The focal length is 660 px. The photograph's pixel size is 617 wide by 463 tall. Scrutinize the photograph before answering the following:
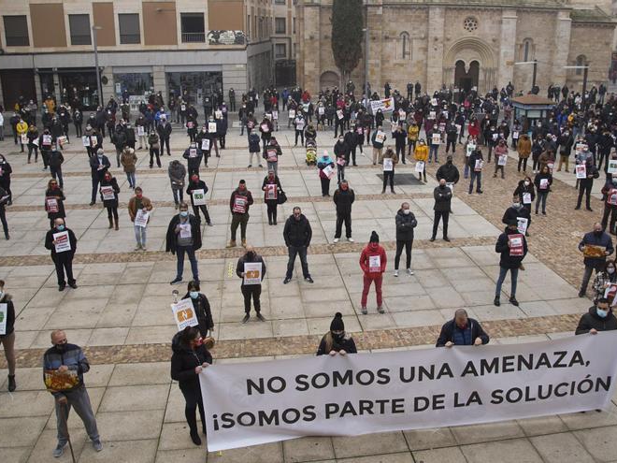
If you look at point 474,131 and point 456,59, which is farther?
point 456,59

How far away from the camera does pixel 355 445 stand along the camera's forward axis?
856 centimetres

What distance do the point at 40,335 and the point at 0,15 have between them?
125 ft

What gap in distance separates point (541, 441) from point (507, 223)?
7.02 m

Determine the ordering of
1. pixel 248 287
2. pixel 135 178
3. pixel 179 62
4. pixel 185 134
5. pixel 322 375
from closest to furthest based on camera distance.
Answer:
pixel 322 375 < pixel 248 287 < pixel 135 178 < pixel 185 134 < pixel 179 62

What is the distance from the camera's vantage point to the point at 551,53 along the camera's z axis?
53.7m

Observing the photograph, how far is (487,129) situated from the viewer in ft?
88.6

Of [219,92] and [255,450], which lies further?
[219,92]

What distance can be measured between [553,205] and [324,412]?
1484 cm

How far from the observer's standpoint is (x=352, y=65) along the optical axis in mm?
50857

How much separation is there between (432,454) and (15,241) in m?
13.1

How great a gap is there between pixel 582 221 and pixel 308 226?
9.53 meters

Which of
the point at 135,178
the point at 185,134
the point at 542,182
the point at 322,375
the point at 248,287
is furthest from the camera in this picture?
the point at 185,134

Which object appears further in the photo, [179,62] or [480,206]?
[179,62]

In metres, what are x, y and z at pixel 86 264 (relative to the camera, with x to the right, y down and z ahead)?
(-5.14, 0.76, 15.59)

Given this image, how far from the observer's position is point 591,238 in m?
12.8

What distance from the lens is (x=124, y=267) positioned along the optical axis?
15.3 m

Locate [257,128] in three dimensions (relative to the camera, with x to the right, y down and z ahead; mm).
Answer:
(-2815, -5713, 36800)

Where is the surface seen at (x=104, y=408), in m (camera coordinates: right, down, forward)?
(-2.90, 2.52, 9.55)

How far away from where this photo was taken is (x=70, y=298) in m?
13.6

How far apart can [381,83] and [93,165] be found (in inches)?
1430

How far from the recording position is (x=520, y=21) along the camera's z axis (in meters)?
52.5

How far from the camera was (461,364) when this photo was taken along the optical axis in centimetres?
837
